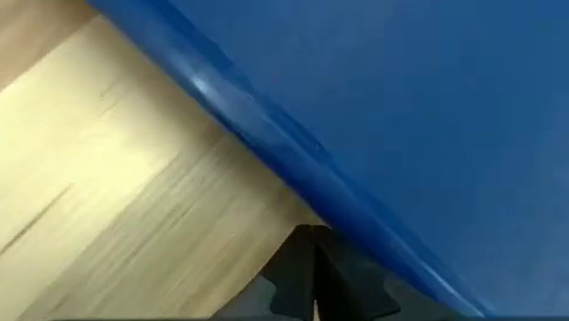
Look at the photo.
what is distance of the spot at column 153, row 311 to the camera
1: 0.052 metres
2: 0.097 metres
2
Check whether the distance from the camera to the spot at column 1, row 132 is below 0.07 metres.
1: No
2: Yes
1
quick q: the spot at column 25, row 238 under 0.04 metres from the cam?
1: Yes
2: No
2
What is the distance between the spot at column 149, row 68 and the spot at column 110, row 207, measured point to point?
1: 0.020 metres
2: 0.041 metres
2
